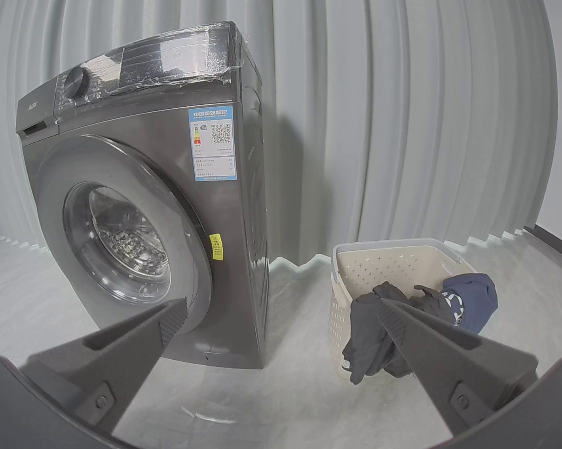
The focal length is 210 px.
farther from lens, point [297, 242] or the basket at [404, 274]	point [297, 242]
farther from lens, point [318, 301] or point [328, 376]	point [318, 301]
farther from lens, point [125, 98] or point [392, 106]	point [392, 106]
